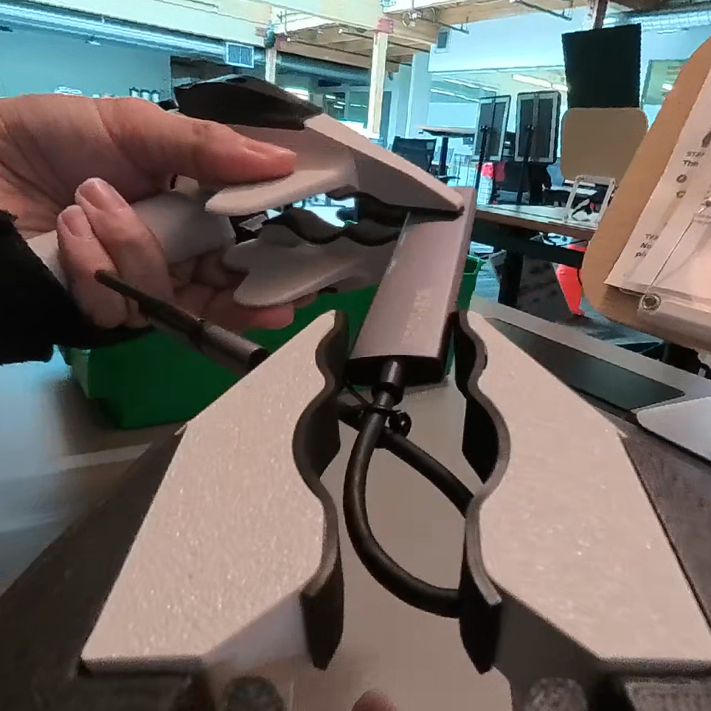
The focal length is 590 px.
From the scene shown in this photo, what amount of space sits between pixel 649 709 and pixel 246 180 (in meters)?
0.185

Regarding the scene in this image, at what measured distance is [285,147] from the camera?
21.2 centimetres

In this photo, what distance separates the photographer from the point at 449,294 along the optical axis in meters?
0.140

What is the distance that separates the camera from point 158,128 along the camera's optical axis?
8.39 inches

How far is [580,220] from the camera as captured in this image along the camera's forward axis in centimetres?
223.2

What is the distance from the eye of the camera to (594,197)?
2.327m

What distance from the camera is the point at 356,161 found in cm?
19.6

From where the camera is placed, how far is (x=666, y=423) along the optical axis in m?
0.438

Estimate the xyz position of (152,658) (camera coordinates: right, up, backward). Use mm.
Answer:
(-21, -32, -64)

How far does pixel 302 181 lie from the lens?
0.197 m

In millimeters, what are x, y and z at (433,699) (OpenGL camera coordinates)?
(29, -121, -203)

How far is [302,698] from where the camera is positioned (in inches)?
7.95

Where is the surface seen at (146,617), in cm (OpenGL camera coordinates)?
(-2.3, -2.9, -6.8)
